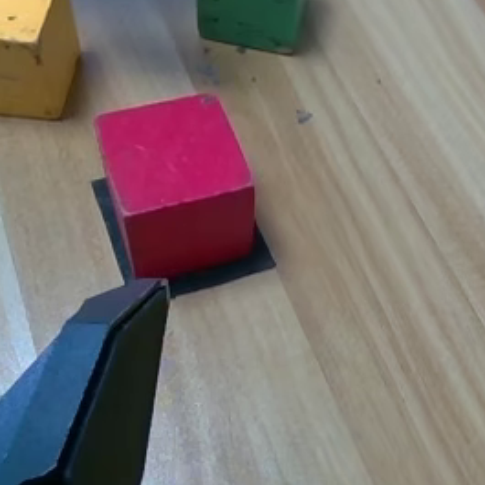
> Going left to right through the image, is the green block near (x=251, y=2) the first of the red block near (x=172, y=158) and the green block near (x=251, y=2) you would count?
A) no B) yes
A
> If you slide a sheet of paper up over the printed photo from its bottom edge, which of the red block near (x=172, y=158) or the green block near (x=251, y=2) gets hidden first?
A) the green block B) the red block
B
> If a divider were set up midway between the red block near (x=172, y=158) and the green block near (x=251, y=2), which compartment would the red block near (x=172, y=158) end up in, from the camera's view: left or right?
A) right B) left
B
